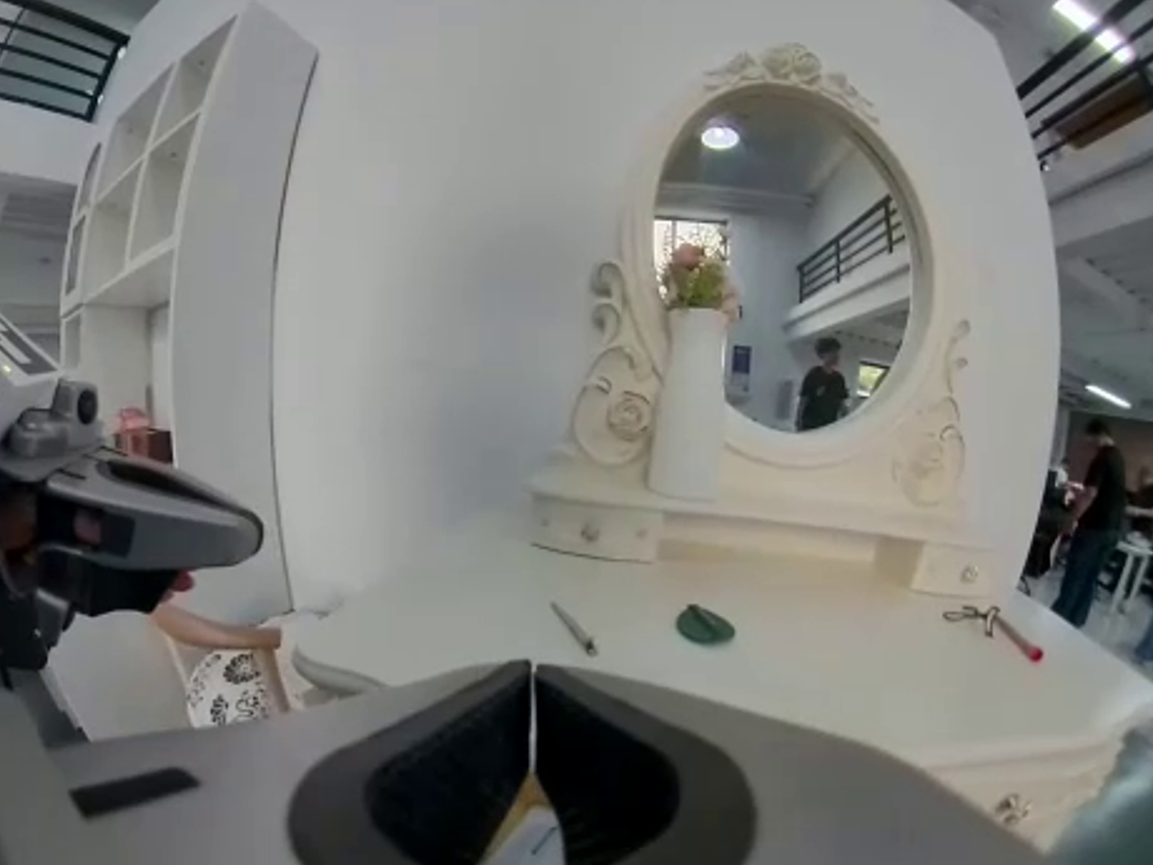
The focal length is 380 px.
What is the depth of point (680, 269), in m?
0.414
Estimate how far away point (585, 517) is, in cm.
48.1
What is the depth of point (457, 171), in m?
0.561
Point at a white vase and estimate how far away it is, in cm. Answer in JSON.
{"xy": [690, 422], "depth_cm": 45.5}
